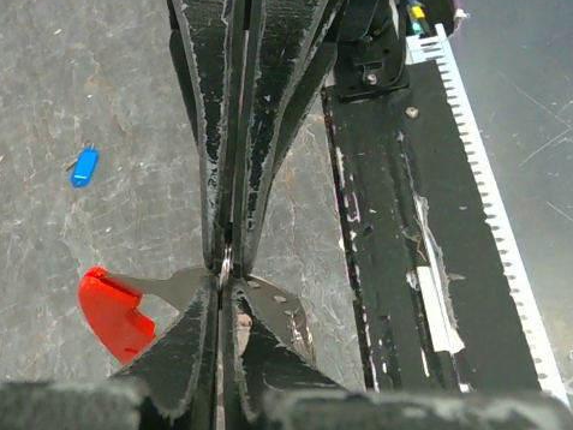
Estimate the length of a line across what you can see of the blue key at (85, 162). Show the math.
Physical span ≈ 5.2 cm
Edges: (77, 188), (92, 144)
Span in the image = √((92 − 77)² + (188 − 144)²) = 46 px
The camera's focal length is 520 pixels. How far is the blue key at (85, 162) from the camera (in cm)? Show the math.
Distance = focal length × physical span / span in the image = 520 × 5.2 / 46 = 58.8 cm
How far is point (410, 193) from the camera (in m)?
0.456
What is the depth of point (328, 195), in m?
0.475
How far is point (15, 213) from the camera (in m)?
0.555
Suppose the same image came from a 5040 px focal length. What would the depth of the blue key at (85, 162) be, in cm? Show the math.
Distance = focal length × physical span / span in the image = 5040 × 5.2 / 46 = 569.7 cm
